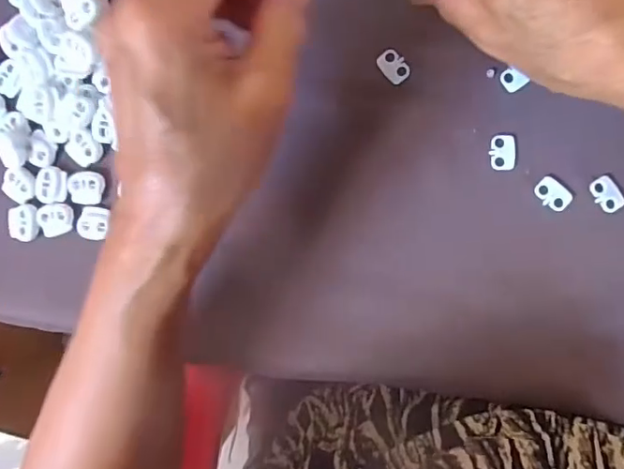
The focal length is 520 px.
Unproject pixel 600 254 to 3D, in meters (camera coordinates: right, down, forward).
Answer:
(0.151, 0.010, 0.271)

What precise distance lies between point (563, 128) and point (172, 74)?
0.202 meters

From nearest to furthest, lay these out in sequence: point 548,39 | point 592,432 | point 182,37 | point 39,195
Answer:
point 182,37
point 548,39
point 592,432
point 39,195

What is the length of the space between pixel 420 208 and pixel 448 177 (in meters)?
0.023

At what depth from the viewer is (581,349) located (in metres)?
0.276

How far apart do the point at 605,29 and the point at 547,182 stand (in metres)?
0.097

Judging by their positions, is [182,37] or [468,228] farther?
[468,228]

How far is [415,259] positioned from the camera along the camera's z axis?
0.945 ft

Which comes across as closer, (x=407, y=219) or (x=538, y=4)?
(x=538, y=4)

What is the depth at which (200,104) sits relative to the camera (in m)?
0.182

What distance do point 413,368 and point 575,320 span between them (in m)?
0.089

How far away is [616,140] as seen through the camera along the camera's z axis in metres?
0.263

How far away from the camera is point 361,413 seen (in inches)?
13.20

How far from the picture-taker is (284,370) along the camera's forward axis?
29.0cm

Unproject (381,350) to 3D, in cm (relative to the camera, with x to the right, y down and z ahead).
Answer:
(3.8, 6.3, 29.3)

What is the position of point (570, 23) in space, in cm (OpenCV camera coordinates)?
(9.9, -8.1, 19.3)

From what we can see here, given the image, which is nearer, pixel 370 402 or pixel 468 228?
pixel 468 228

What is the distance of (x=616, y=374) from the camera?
273 millimetres

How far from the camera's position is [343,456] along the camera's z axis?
0.314 m

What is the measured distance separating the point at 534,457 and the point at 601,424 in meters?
0.060

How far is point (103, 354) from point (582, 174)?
0.246 meters

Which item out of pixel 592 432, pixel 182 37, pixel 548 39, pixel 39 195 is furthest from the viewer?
pixel 39 195

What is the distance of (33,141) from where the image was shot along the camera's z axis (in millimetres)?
319
